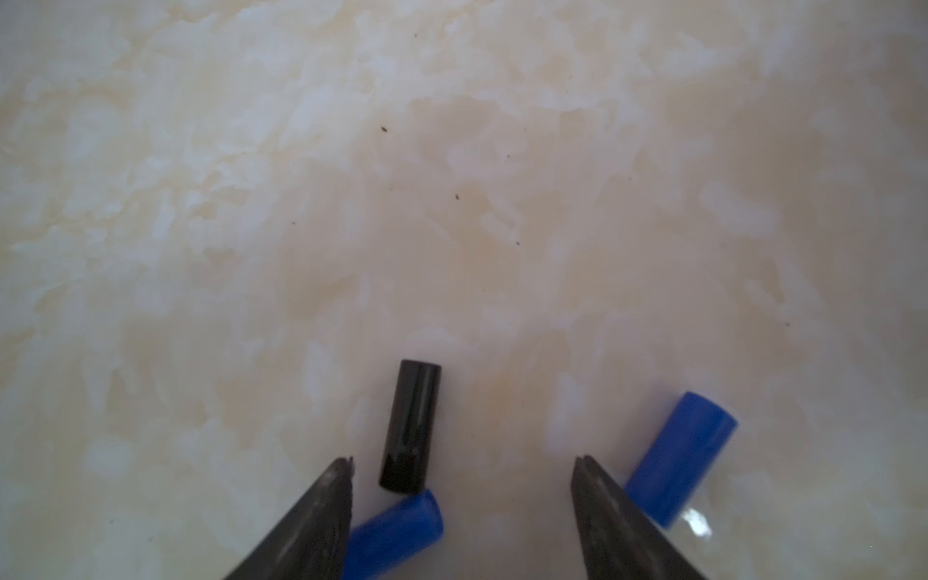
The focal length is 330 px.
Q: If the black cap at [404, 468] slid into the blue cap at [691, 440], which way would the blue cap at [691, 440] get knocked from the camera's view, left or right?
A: Right
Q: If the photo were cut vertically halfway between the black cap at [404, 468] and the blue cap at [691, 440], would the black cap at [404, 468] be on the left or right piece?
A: Left
